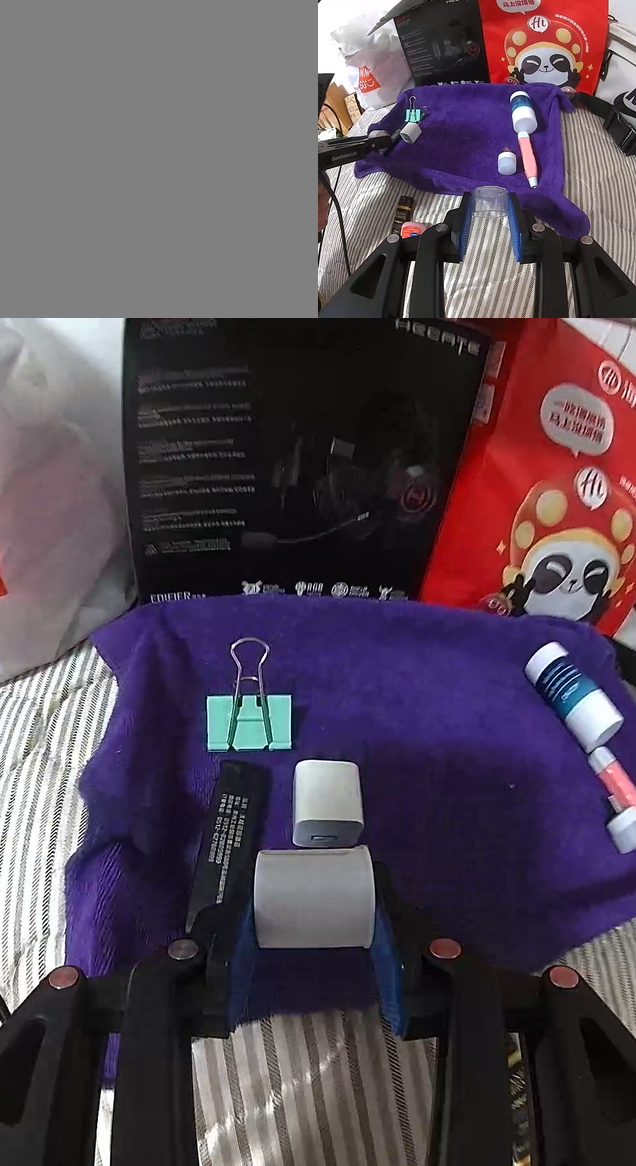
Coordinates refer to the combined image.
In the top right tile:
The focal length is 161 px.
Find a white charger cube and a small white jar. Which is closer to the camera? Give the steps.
White charger cube: at (410, 133), depth ≈ 25.0 cm
Small white jar: at (507, 163), depth ≈ 19.3 cm
Comparison: 19.3 < 25.0
Closer to the camera: small white jar
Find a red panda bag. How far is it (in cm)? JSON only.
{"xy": [541, 31], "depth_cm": 20.4}
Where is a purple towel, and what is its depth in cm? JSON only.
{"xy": [466, 135], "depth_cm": 25.8}
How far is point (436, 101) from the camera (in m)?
0.327
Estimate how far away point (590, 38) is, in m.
0.183
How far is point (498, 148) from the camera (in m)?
0.233
